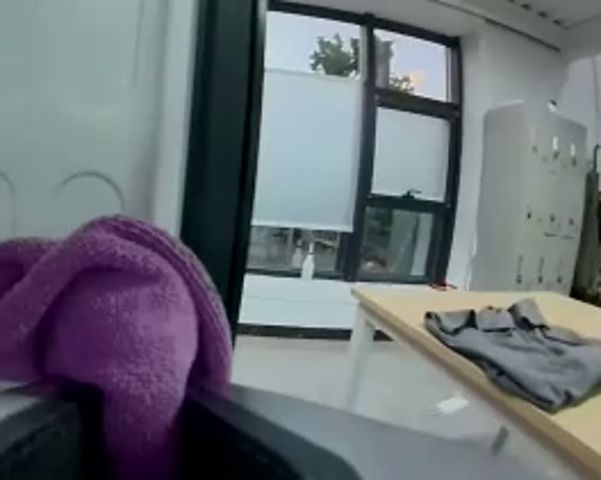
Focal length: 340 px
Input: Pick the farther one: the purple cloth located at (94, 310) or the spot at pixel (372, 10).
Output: The spot at pixel (372, 10) is further away.
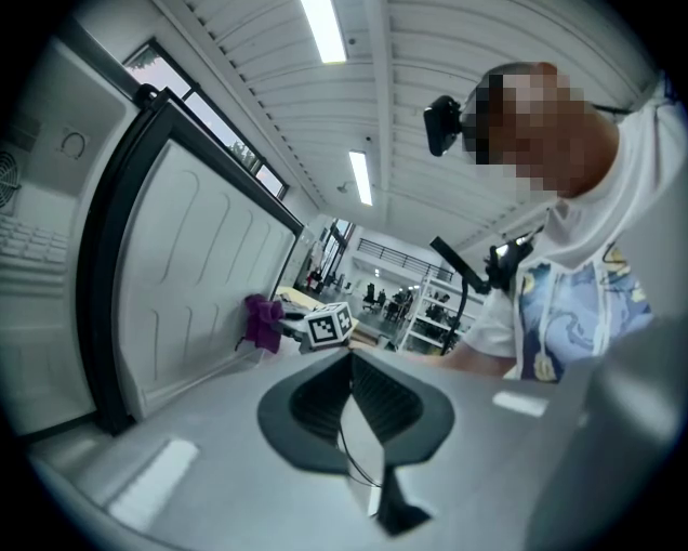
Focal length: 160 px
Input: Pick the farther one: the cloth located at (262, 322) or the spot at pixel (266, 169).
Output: The spot at pixel (266, 169) is further away.
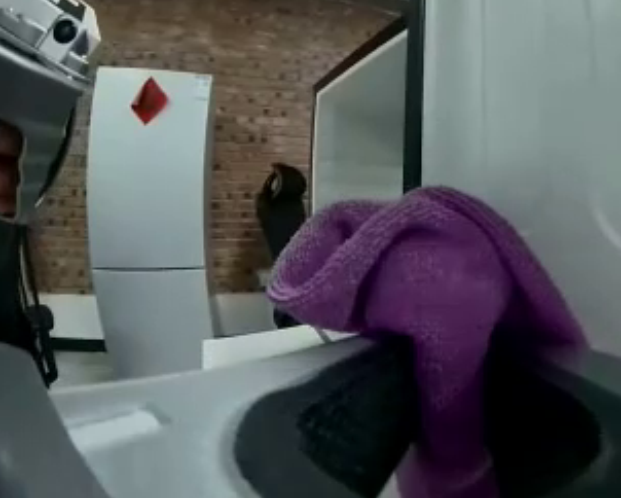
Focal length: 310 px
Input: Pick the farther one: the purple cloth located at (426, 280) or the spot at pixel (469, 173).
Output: The spot at pixel (469, 173) is further away.
